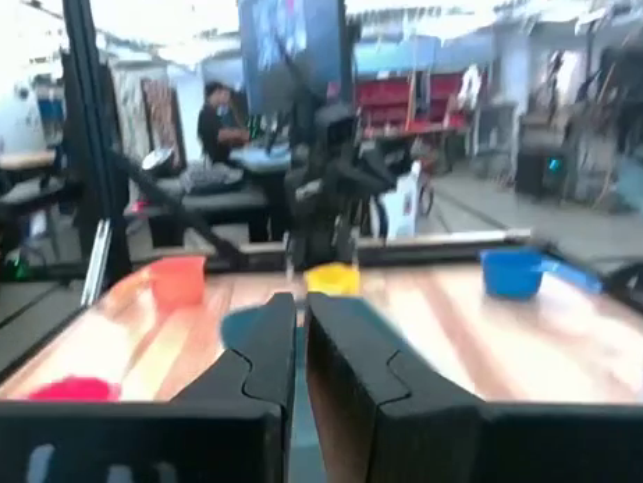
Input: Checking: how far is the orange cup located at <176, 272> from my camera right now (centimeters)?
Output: roughly 70.1 cm
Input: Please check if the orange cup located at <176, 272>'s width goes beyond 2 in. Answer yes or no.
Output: yes
